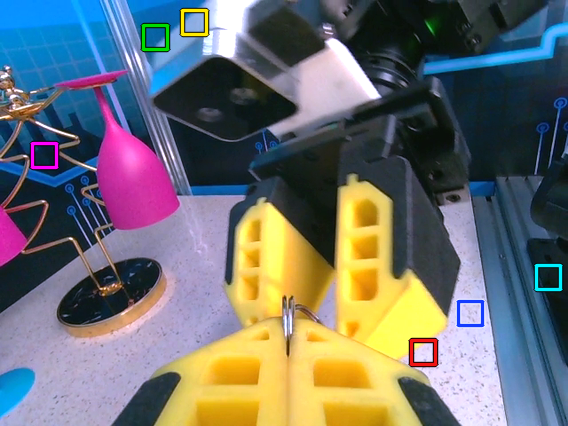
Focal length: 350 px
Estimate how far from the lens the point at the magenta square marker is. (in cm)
62.2cm
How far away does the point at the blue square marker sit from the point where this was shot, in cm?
37.7cm
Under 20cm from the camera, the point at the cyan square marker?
no
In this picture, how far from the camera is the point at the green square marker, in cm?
74.2cm
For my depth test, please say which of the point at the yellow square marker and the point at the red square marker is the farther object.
the point at the red square marker
